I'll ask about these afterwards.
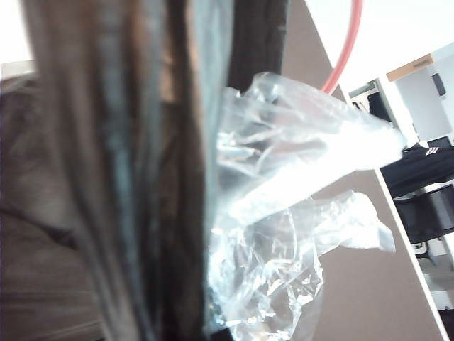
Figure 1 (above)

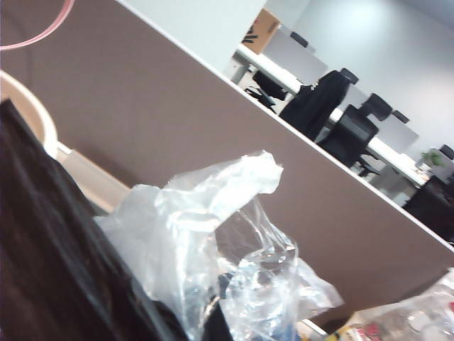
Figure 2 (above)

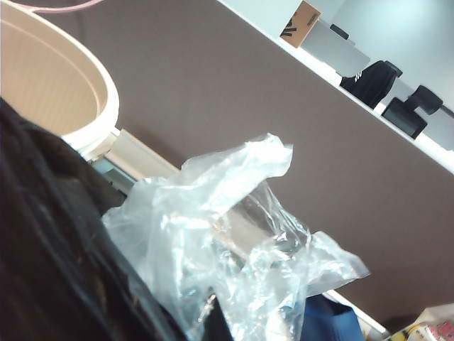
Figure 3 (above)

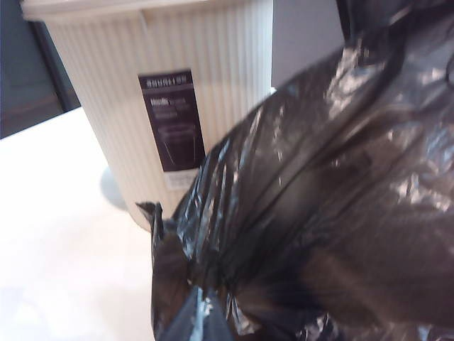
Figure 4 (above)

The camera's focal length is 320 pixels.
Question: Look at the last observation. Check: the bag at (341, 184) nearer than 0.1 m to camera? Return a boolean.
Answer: false

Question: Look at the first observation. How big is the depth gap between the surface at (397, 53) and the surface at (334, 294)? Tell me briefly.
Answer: Looks like 1.31 m.

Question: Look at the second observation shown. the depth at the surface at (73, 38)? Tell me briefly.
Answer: Approximately 0.59 m.

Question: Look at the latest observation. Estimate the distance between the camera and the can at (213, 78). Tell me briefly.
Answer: Approximately 0.27 m.

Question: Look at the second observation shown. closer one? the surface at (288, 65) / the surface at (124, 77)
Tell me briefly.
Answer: Pretty sure it's the surface at (124, 77).

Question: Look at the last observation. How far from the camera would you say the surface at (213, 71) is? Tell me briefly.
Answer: Close to 0.27 m.

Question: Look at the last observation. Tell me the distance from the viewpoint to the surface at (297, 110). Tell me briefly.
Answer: It's about 0.18 m away.

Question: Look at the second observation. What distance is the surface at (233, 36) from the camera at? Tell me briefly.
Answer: Approximately 2.15 m.

